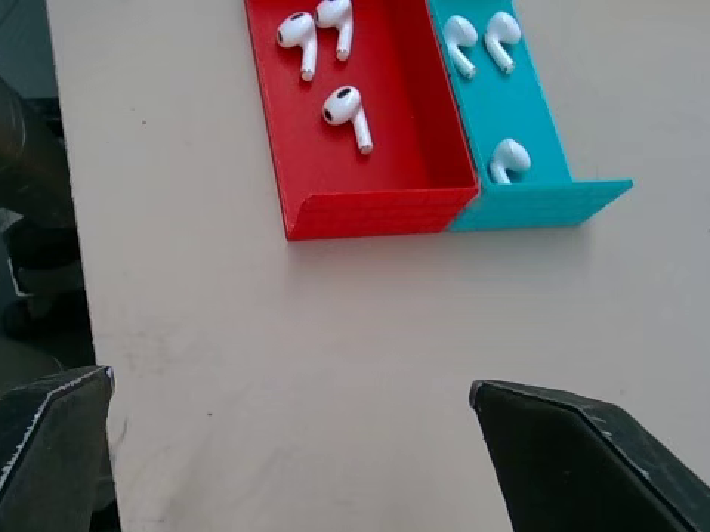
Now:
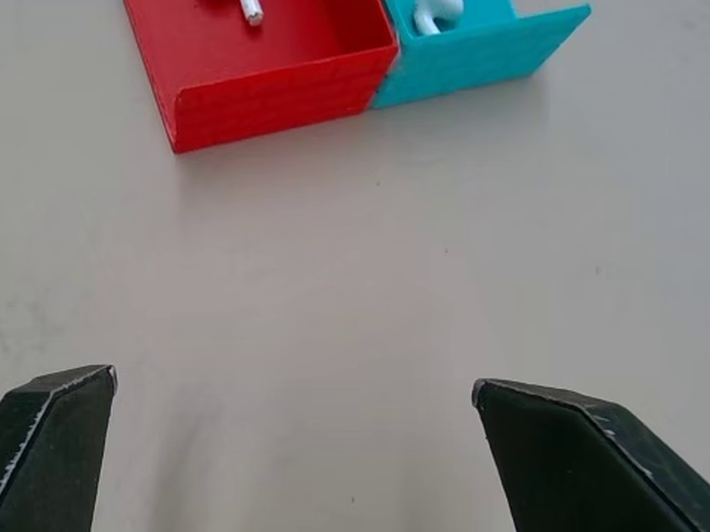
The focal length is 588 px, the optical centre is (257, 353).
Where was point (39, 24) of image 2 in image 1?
[199, 127]
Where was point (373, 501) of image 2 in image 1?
out of view
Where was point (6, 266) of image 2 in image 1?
[144, 304]
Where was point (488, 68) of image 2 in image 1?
[546, 215]
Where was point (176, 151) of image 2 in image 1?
[289, 239]
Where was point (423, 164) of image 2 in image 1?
[484, 281]
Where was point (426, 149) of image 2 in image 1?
[488, 270]
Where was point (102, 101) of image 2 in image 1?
[238, 191]
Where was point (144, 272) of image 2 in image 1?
[250, 328]
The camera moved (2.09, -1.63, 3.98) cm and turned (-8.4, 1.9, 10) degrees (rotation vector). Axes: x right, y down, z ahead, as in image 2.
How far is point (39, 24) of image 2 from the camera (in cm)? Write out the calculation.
In image 1: (199, 127)
Lens distortion: small
With the camera's turn undone = (199, 127) rotated by (8.4, -1.9, -10) degrees = (125, 37)
Disparity in x = 125 - 39 = 86 px
Pixels from centre = 125 - 257 = -132 px
Depth = (focal length * move right - pixels from centre * move ahead) / disparity = (588 * 2.09 - (-132) * 3.98) / 86 = (1228.92 - (-525.36)) / 86 = 1754.28 / 86 = 20.4 cm
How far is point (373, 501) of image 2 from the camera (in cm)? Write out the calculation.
In image 1: out of view, so can't triangulate
Depth ~ 17.6 cm
